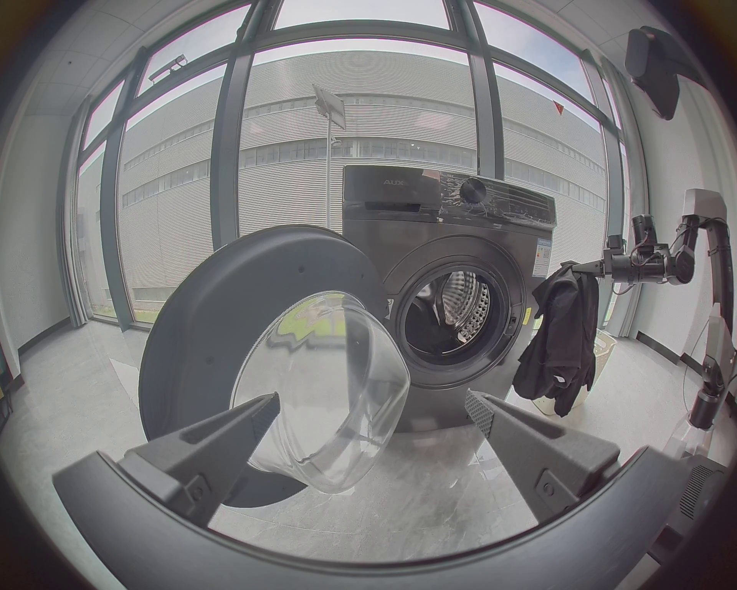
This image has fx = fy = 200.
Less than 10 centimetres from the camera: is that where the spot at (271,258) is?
No
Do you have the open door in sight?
Yes
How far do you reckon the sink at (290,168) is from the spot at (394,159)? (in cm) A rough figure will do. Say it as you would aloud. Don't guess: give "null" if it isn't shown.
null
